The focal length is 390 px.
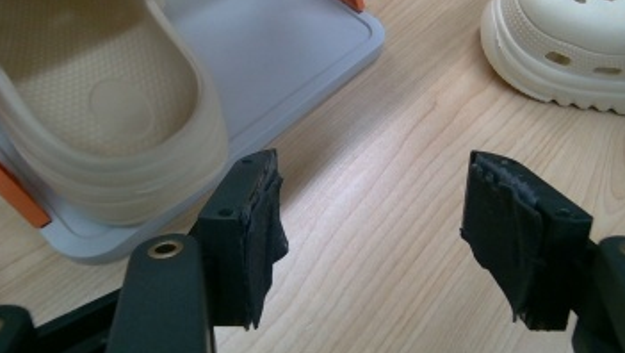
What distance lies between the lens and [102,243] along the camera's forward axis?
185 millimetres

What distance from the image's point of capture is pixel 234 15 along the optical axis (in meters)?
0.270

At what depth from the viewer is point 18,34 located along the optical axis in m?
0.203

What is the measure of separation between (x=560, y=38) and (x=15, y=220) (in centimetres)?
32.7

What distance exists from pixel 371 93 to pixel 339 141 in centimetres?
4.7

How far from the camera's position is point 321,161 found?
231 mm

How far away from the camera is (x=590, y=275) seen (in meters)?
0.068

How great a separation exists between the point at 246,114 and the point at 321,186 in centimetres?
6.1

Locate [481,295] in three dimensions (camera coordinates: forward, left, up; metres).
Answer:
(0.201, -0.090, -0.063)

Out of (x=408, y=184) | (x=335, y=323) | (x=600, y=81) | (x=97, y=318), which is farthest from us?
(x=600, y=81)

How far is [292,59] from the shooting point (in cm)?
25.4

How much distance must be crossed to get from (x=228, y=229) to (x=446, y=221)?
17.4 centimetres

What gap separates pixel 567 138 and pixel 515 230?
0.228 m

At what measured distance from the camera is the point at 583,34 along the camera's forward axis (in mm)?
233

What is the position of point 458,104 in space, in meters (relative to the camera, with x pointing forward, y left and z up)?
(0.265, -0.103, 0.051)

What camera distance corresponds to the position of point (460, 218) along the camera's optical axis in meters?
0.221

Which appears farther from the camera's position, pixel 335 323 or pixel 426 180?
pixel 426 180

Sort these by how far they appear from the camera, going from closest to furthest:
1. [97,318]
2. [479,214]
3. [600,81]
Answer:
1. [97,318]
2. [479,214]
3. [600,81]

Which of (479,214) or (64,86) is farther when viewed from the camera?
(64,86)

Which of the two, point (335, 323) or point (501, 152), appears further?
point (501, 152)

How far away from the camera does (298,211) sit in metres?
0.214

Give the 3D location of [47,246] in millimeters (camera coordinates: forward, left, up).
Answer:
(193, 128, -34)
